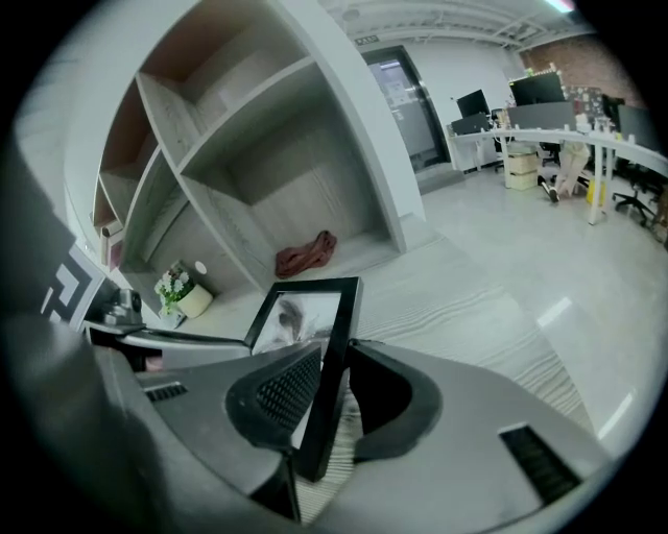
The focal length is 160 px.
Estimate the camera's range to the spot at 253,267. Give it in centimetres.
27.8 cm.
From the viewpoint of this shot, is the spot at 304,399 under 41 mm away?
No.
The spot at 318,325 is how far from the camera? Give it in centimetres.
13.2 cm.
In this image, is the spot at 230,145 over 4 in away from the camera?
Yes.
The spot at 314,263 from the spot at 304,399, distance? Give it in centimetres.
24.3 cm.
